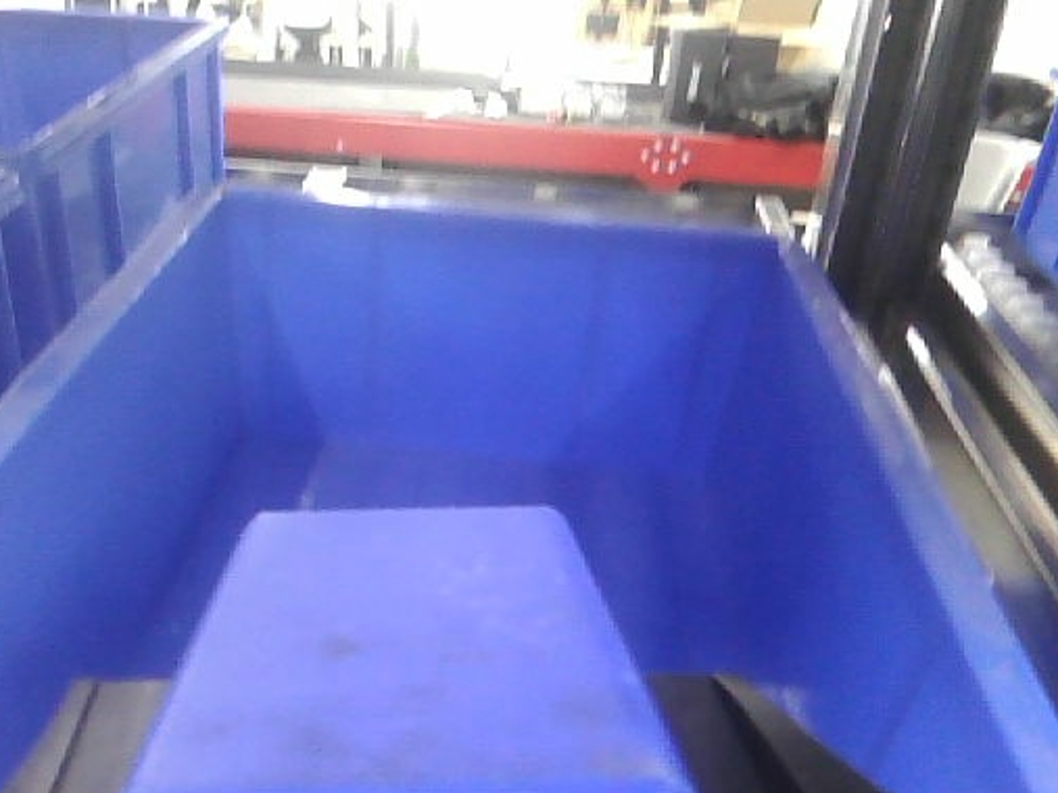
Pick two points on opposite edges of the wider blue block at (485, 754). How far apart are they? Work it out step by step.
Physical size ~ 3.7 cm
Edges: (145, 754), (672, 754)
Apparent size = 672 - 145 = 527 px
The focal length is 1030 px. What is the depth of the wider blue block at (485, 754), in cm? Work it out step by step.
Distance from the camera = focal length * physical size / apparent size = 1030 * 3.7 / 527 = 7.2 cm
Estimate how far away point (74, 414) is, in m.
0.436
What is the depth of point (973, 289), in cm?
91.9
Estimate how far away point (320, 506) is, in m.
0.634
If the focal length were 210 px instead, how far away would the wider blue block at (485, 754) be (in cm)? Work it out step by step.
Distance from the camera = focal length * physical size / apparent size = 210 * 3.7 / 527 = 1.5 cm
